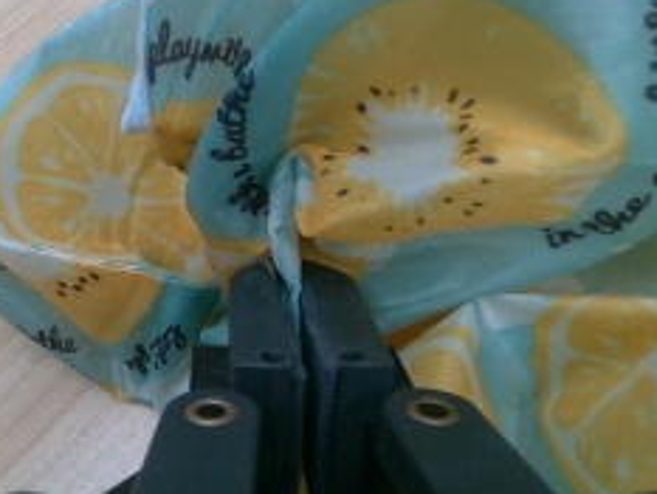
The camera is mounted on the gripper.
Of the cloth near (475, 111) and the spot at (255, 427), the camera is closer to the spot at (255, 427).
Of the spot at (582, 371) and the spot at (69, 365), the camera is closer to the spot at (582, 371).
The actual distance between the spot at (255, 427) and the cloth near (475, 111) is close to 56 mm.
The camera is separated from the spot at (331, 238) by 96 mm.
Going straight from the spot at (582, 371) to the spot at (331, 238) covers 42 mm.
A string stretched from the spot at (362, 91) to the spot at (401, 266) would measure 27 mm.
